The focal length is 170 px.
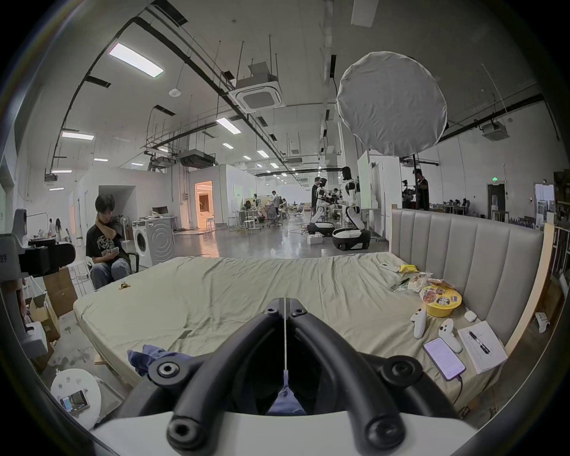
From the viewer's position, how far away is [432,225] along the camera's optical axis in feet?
2.106

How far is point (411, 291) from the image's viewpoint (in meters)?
0.604

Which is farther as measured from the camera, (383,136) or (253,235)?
(253,235)

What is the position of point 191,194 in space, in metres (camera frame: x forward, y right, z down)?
(7.275, -4.525, -1.659)

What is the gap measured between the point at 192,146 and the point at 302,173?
17.891ft

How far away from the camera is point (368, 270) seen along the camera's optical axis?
915mm

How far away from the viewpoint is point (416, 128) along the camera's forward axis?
812mm

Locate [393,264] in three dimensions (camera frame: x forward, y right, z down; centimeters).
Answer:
(93.5, 70.5, 23.3)

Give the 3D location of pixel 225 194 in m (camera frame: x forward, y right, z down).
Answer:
(7.174, -2.700, -1.537)

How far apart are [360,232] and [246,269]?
96.79 inches

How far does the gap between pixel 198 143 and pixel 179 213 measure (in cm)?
343.6

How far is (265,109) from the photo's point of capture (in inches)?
132.30

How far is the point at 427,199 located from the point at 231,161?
8128mm

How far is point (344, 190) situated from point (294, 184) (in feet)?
16.066

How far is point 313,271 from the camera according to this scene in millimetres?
1013

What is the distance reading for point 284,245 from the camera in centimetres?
391.2

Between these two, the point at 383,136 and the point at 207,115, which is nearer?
the point at 383,136

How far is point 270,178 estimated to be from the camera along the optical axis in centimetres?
765.0

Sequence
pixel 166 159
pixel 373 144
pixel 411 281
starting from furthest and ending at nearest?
pixel 166 159 → pixel 373 144 → pixel 411 281

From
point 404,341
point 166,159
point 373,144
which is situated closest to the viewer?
point 404,341

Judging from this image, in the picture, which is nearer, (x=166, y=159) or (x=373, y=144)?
(x=373, y=144)

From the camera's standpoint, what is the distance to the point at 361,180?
413.0 cm

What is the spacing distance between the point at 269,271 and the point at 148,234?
2.420 meters
